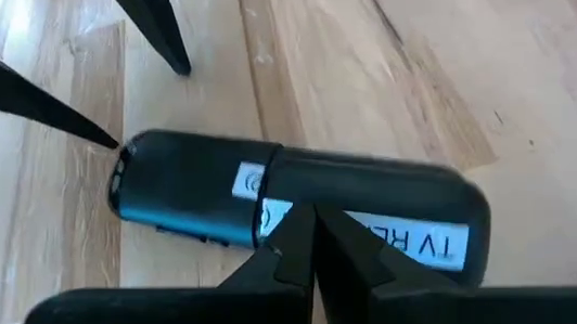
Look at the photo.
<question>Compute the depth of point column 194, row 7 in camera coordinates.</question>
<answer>The depth is 20.0 cm.</answer>
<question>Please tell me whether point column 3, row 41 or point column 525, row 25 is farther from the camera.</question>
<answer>I'd go with point column 3, row 41.</answer>
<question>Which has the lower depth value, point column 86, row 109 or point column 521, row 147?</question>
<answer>The nearer one is point column 521, row 147.</answer>
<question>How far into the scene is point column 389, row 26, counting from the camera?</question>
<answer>About 16.4 cm.</answer>
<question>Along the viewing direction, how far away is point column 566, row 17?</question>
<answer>About 14.5 cm.</answer>
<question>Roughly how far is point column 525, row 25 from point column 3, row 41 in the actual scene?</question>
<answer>Estimated: 30.3 cm.</answer>
